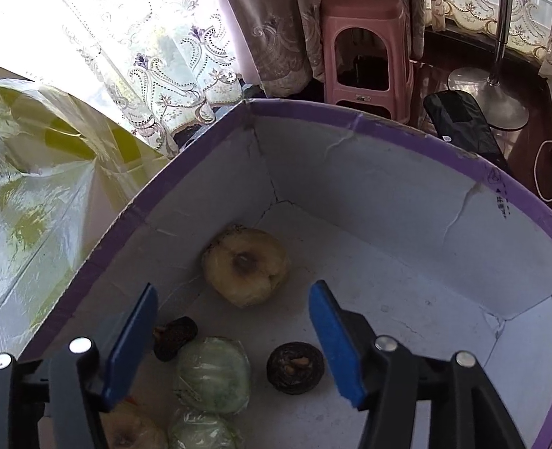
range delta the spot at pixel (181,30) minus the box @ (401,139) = 60.2 cm
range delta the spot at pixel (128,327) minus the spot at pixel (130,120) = -71.8 cm
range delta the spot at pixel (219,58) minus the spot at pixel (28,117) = 73.8 cm
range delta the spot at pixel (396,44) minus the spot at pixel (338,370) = 67.7 cm
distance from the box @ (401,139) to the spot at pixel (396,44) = 87.1 cm
